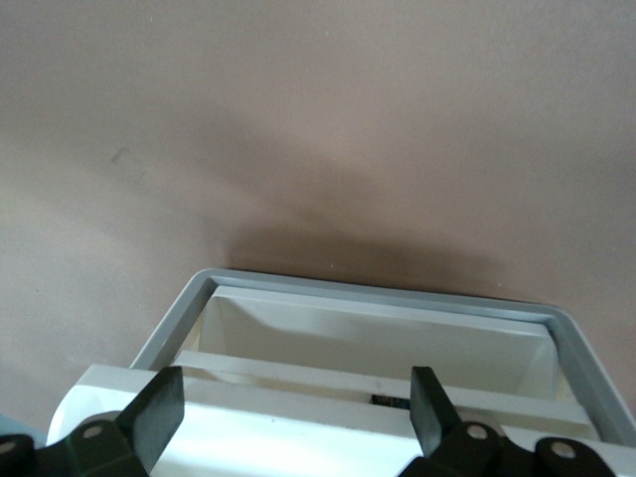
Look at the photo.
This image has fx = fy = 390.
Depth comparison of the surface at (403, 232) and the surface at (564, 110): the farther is the surface at (403, 232).
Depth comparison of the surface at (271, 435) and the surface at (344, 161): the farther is the surface at (344, 161).
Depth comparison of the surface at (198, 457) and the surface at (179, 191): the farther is the surface at (179, 191).
